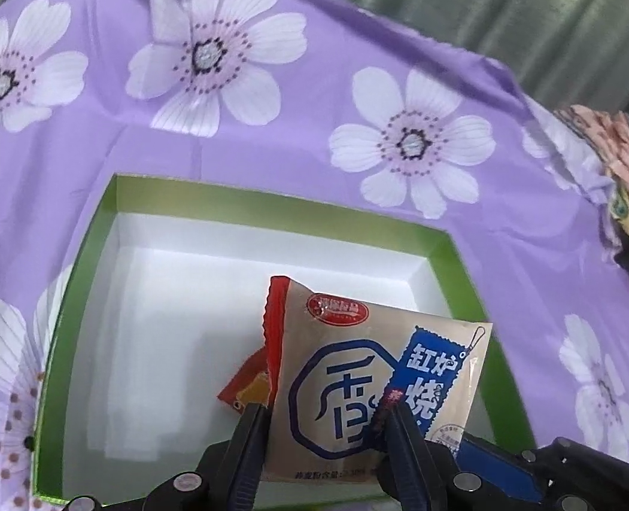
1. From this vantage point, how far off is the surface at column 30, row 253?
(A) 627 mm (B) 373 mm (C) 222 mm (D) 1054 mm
(C)
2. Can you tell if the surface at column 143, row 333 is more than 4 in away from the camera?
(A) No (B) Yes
(B)
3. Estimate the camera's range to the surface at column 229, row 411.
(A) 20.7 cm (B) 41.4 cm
(A)
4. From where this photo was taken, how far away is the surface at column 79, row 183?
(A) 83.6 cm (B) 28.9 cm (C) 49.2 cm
(B)
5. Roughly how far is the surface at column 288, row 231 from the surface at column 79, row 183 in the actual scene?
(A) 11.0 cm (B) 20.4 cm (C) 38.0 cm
(B)
